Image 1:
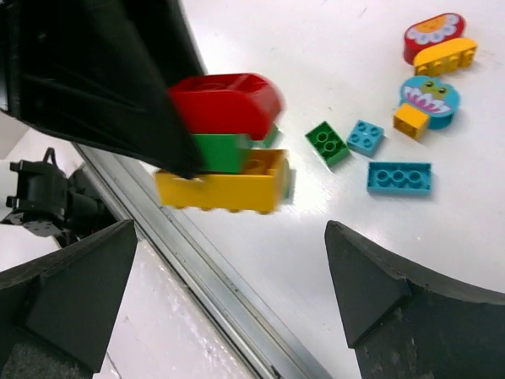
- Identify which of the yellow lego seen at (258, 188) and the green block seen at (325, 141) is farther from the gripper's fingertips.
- The green block
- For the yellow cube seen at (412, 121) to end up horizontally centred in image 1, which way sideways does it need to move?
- Left
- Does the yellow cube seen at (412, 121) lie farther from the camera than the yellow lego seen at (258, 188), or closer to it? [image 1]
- Farther
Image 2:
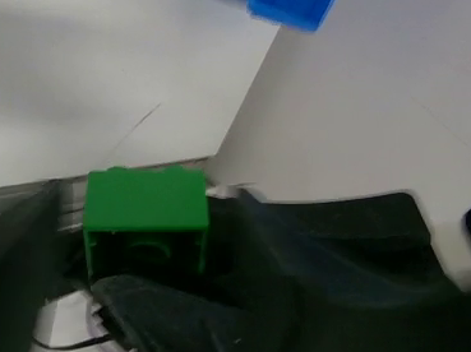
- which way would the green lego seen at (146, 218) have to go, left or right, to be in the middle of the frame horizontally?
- Right
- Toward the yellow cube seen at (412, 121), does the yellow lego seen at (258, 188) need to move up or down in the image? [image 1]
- Up
